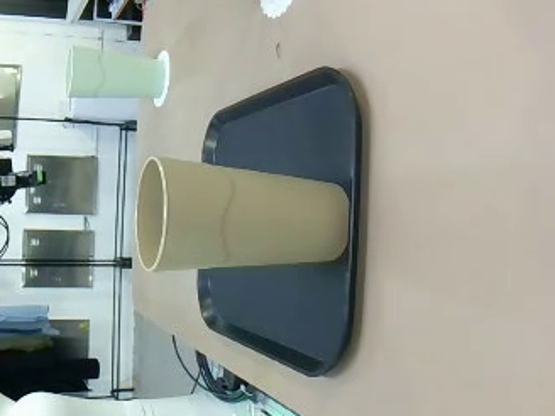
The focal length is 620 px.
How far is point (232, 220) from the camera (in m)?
0.44
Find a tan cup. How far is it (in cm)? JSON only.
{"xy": [236, 217], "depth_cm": 43.7}
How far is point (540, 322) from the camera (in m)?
0.30
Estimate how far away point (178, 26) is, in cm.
91.1
